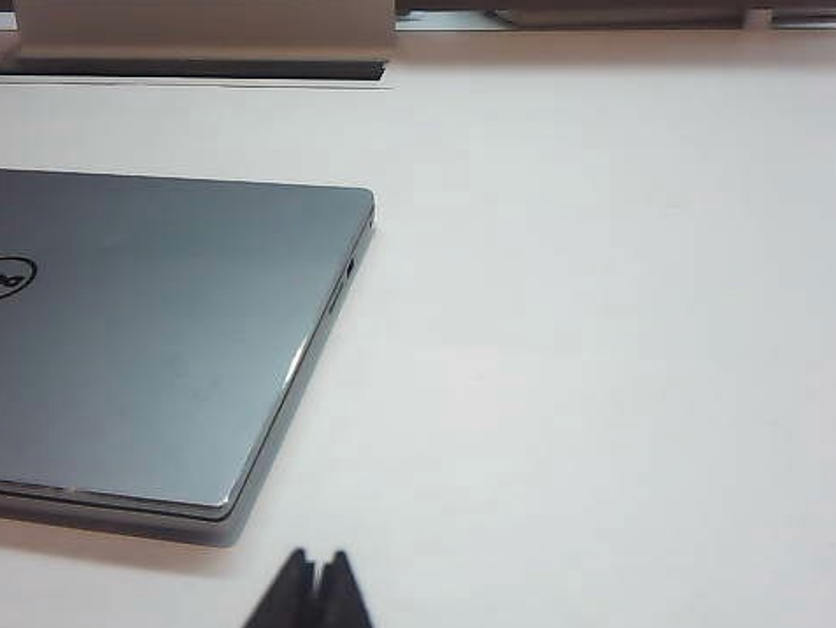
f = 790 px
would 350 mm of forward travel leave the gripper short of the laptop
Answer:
No.
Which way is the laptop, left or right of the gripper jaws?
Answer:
Left.
